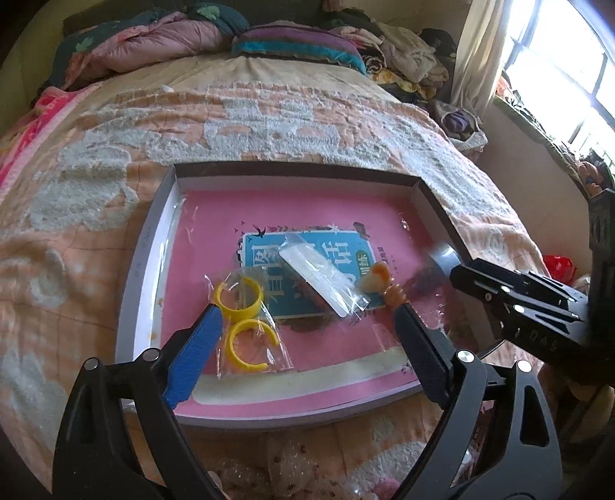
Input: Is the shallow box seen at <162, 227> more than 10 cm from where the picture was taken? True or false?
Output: true
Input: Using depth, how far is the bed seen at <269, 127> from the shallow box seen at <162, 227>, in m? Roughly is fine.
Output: They're about 0.25 m apart.
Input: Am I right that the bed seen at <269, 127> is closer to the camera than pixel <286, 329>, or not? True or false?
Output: false
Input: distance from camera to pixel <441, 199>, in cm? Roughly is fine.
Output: Roughly 31 cm.
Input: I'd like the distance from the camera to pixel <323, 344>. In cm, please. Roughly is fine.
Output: The depth is 17 cm.
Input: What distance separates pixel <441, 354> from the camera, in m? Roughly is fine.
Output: Close to 0.07 m.
